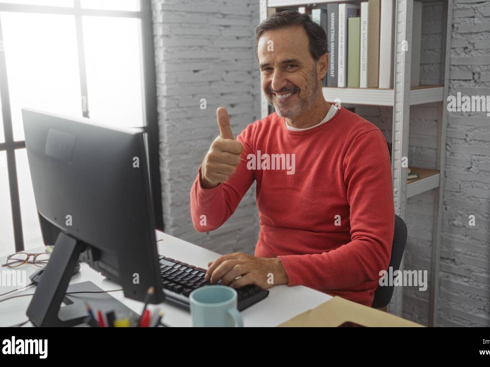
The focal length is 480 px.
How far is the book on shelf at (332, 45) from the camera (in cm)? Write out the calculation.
Opposite edges: (332, 3), (331, 87)
Physical size across the view ≈ 36.0 cm
Size in the image = √((332 - 331)² + (87 - 3)²) = 84 px
Depth = focal length · physical size / size in the image = 480 · 36.0 / 84 = 205.7 cm
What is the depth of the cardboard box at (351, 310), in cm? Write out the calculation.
Opposite edges: (278, 326), (423, 326)
Physical size across the view ≈ 30.0 cm
Size in the image = 423 - 278 = 145 px
Depth = focal length · physical size / size in the image = 480 · 30.0 / 145 = 99.3 cm
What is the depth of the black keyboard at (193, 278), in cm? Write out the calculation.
Opposite edges: (158, 262), (266, 297)
Physical size across the view ≈ 25.9 cm
Size in the image = √((266 - 158)² + (297 - 262)²) = 114 px
Depth = focal length · physical size / size in the image = 480 · 25.9 / 114 = 109.1 cm
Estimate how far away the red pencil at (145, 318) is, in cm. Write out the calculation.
Opposite edges: (147, 309), (142, 327)
Physical size across the view ≈ 3.1 cm
Size in the image = √((147 - 142)² + (327 - 309)²) = 19 px
Depth = focal length · physical size / size in the image = 480 · 3.1 / 19 = 78.3 cm
